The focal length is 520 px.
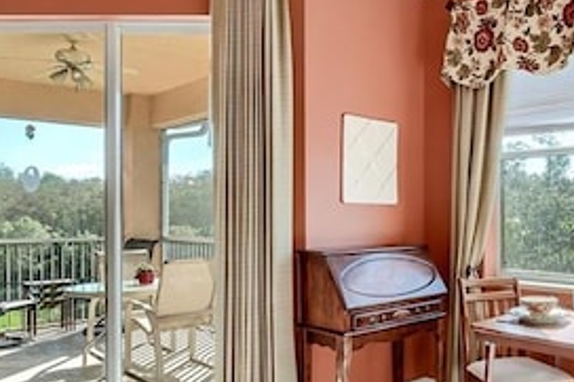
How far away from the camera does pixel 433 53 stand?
140 inches

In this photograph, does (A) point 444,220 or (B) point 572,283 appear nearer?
(B) point 572,283

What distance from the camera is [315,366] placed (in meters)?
3.03

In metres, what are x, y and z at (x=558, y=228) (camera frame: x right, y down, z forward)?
(1.68, 0.23, 2.89)

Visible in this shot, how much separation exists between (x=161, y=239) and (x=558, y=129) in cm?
248

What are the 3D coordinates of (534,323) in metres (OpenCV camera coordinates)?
(1.21, 0.65, 2.29)

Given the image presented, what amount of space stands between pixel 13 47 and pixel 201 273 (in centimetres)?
166

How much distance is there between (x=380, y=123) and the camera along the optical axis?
11.0 feet

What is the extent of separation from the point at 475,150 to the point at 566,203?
656 mm

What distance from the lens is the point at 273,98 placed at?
294cm

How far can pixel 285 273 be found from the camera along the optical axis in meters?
2.94

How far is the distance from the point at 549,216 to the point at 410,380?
1493 millimetres

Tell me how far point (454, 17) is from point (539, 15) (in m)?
0.63

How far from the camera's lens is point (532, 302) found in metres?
2.40

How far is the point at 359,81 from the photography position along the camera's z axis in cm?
326

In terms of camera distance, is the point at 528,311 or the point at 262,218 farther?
the point at 262,218

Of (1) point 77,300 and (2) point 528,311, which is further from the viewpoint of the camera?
(1) point 77,300

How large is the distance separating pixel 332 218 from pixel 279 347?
31.1 inches

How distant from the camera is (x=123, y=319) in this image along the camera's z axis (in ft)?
10.7

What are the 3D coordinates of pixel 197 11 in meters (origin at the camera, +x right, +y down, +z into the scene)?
(-0.44, -1.01, 3.15)

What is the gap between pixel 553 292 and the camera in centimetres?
279
